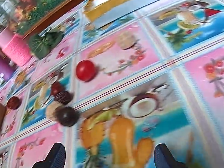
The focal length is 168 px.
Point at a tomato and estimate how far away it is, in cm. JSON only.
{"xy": [85, 70], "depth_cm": 23.3}
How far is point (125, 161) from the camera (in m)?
0.143
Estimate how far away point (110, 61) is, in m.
0.248
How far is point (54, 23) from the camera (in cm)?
58.0
